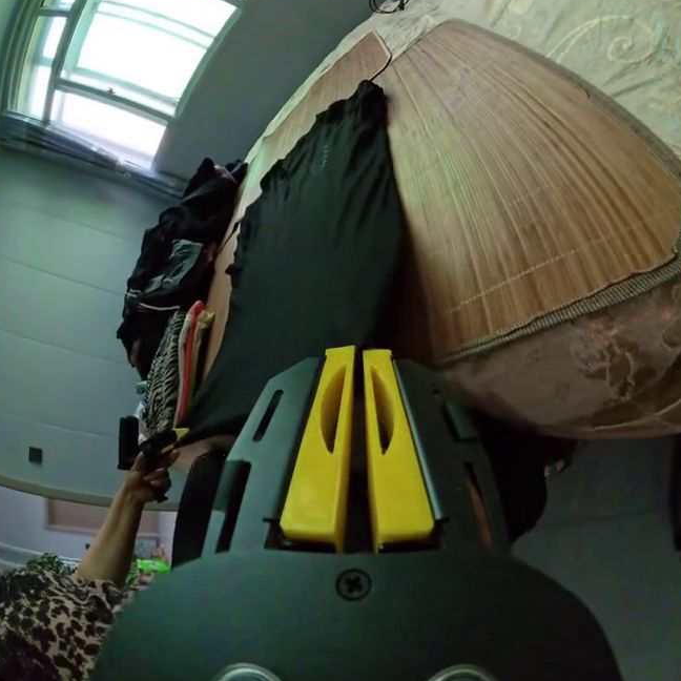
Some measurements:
Which sits further from the lens, the spot at (433,211) or the spot at (515,400)?
a. the spot at (515,400)
b. the spot at (433,211)
b.
Checking: how far is the spot at (222,320) from my camera right now?
a. 461.2 cm
b. 279.8 cm
c. 169.8 cm
d. 103.0 cm
d.
What's the z-distance of the spot at (245,197) from the camera?
a. 65.2 cm
b. 136.9 cm
c. 94.5 cm
d. 198.2 cm
b.
The spot at (433,211) and the spot at (433,268): distance?
a. 41.7 cm
b. 9.1 cm
c. 19.5 cm
b.
Work out how far the spot at (245,197) is from the spot at (206,264).
a. 38.9 cm
b. 23.1 cm
a.
